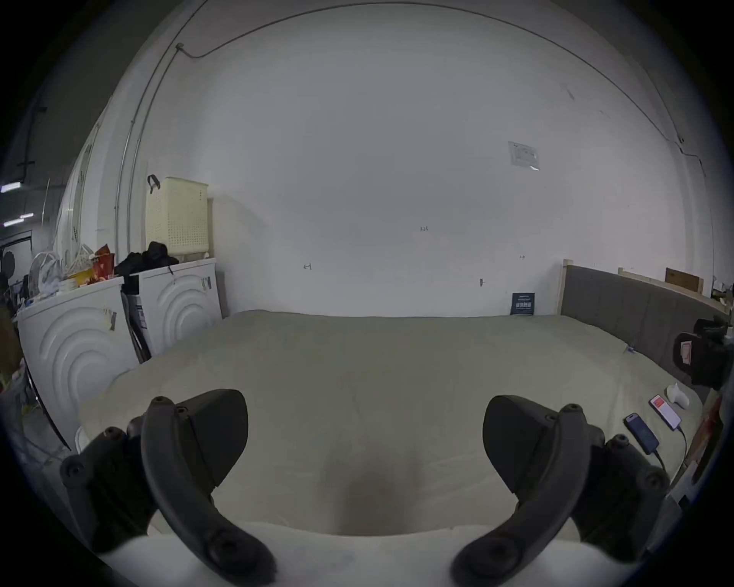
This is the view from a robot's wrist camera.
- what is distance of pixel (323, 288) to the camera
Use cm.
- 120 centimetres
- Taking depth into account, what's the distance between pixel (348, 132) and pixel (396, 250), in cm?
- 73 centimetres
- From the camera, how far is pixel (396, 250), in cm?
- 111 centimetres
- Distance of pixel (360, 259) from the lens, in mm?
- 1144 millimetres
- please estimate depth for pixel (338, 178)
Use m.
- 1.06 metres
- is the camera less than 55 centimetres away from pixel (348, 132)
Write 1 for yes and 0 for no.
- 0
